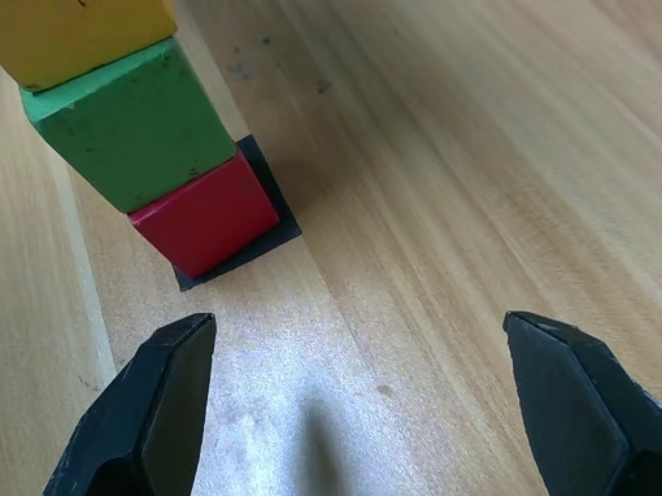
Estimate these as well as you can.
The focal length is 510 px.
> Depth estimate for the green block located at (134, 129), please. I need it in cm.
I'd estimate 13.0 centimeters.
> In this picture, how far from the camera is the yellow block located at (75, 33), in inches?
The depth is 4.5 inches.
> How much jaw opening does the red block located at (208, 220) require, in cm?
Probably around 4.0 centimeters.
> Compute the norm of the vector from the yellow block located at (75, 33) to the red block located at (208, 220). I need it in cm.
About 6.6 centimeters, straight-line.
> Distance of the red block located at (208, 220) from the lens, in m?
Depth: 0.167 meters.
